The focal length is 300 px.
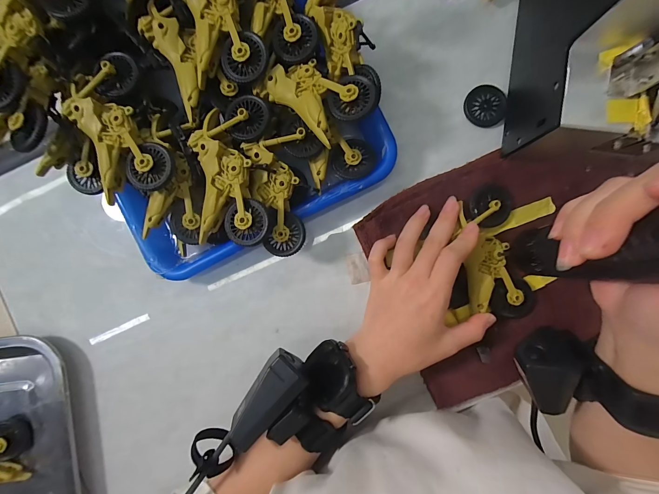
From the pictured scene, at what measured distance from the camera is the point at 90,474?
0.29 metres

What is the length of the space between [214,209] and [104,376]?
21.7 centimetres

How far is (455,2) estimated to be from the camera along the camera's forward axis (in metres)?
0.29

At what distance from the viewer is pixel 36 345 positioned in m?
0.29

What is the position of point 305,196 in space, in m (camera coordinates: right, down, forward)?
(-0.021, -0.043, 0.262)

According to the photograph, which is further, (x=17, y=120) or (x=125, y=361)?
(x=125, y=361)

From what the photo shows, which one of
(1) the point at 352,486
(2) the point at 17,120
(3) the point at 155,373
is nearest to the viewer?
(1) the point at 352,486

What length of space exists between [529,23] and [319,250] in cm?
27.4

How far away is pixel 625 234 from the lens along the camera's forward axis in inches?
5.14

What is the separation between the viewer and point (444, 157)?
288 mm

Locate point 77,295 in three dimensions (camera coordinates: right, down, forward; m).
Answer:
(-0.255, 0.049, 0.305)

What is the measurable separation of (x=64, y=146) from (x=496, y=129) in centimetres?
38.5

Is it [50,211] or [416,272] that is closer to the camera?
[416,272]

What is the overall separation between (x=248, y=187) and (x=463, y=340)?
0.707ft

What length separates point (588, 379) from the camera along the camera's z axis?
20.5 centimetres

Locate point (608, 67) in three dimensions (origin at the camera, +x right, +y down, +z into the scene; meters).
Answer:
(0.187, -0.120, 0.202)

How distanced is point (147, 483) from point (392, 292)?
30.4 cm

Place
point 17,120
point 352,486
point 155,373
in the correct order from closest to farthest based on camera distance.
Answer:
point 352,486 < point 17,120 < point 155,373

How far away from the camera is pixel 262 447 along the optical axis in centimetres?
24.5

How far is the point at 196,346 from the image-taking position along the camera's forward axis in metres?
0.30

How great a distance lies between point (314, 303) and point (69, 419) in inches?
9.96

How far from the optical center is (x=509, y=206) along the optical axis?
0.28m
